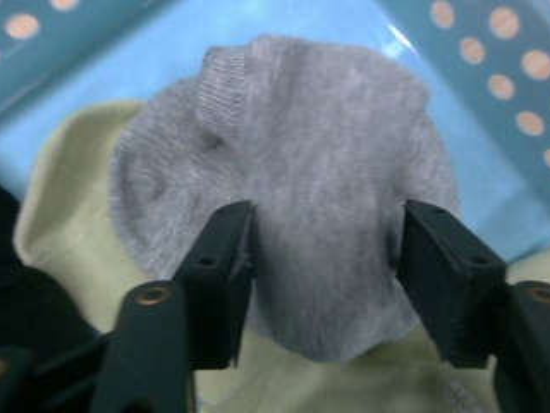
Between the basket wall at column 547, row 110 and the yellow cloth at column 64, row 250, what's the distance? Close to 0.159 metres.
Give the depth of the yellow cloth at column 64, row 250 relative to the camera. Roughly 0.126 metres.
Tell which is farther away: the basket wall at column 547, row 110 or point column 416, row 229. The basket wall at column 547, row 110, it's more distant.
